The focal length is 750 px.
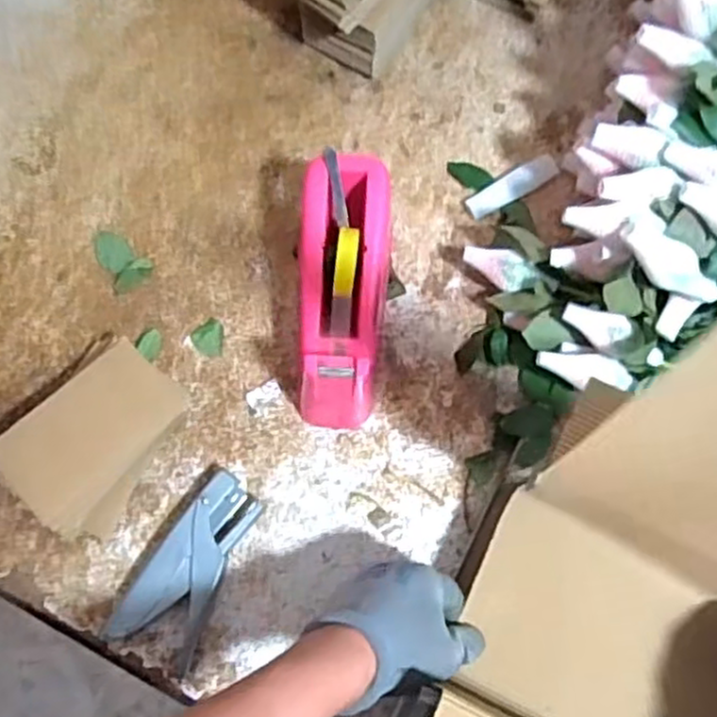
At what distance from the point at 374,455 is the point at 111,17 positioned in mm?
505

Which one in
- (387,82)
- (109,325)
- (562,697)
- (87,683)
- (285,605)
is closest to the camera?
(562,697)

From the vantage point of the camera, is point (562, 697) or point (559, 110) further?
point (559, 110)

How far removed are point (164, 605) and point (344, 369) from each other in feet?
0.750

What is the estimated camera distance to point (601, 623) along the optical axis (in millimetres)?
543

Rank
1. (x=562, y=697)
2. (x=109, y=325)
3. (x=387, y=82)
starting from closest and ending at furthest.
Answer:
(x=562, y=697) → (x=109, y=325) → (x=387, y=82)

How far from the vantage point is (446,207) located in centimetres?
69.6

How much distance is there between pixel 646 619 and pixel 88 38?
716mm

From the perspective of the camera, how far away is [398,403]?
64.1 cm

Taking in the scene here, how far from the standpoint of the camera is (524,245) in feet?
2.044

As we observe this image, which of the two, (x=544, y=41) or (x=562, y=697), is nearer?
(x=562, y=697)

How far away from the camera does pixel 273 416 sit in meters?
0.634

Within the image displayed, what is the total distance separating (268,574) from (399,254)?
11.90 inches

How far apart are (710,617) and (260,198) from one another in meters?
0.504

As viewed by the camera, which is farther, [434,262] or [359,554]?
[434,262]

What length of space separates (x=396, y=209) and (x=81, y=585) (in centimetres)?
42.1

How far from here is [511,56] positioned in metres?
0.742

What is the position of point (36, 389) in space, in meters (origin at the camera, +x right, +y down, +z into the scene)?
(-0.276, 0.026, 0.635)

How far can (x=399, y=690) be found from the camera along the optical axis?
0.453 metres

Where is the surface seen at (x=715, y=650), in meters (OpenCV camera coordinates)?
(0.257, 0.210, 0.539)

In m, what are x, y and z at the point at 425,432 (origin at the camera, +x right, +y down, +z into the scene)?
(0.057, 0.063, 0.637)

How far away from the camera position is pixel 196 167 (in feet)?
2.288

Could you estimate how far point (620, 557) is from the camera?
0.547 metres
